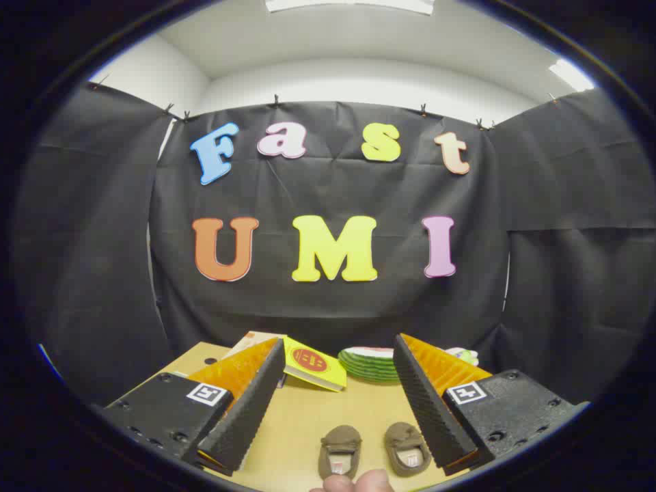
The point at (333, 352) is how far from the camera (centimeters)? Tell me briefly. Estimated at 89.3 cm.
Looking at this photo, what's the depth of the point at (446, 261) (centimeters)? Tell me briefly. Roughly 91.7 cm from the viewpoint.
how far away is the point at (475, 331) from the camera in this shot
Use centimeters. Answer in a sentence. The point at (475, 331) sits about 88.6 cm away.
